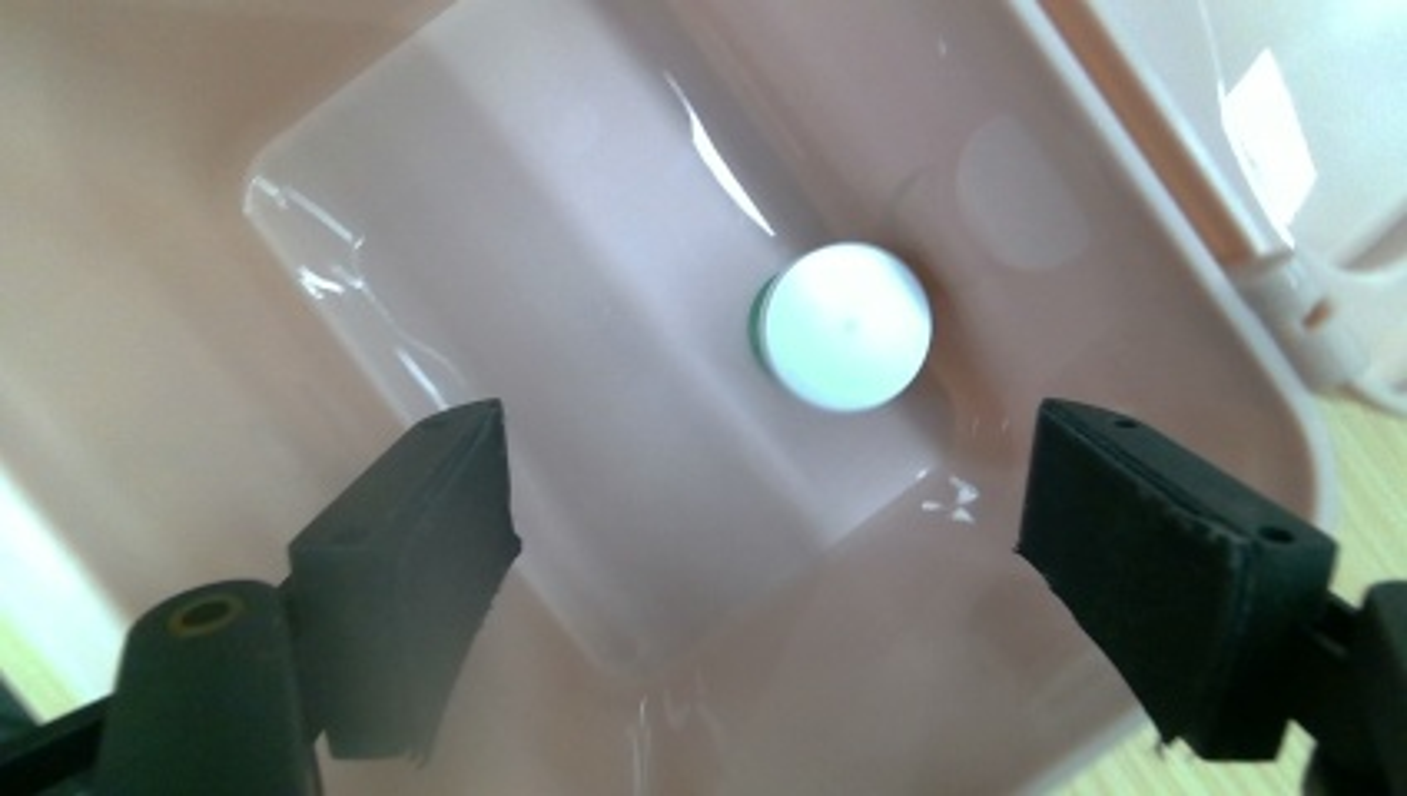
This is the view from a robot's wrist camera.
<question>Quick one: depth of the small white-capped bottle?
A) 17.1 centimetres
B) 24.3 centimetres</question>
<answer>A</answer>
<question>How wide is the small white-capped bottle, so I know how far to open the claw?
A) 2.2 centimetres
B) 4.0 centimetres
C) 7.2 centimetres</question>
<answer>B</answer>
